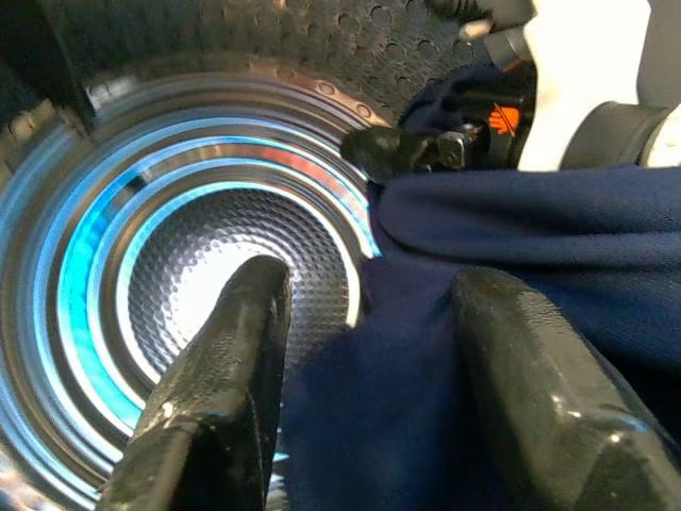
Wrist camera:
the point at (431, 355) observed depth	9cm
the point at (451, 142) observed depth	17cm
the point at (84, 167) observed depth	53cm
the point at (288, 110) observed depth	58cm
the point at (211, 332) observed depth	7cm
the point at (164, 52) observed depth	52cm
